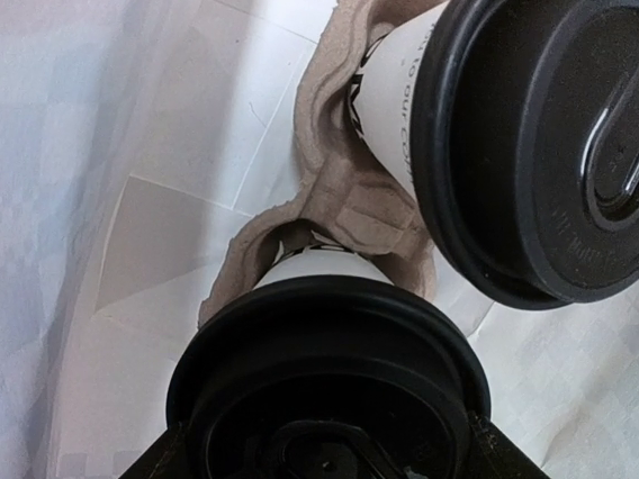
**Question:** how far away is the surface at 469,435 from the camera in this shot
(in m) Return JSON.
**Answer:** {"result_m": 0.080}

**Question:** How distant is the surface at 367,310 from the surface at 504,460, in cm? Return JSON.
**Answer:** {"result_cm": 4.8}

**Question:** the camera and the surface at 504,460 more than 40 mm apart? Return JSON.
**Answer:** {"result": true}

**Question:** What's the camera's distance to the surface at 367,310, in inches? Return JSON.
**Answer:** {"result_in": 3.8}

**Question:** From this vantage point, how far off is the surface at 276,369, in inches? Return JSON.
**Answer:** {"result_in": 3.2}

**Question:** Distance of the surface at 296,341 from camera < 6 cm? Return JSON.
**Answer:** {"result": false}

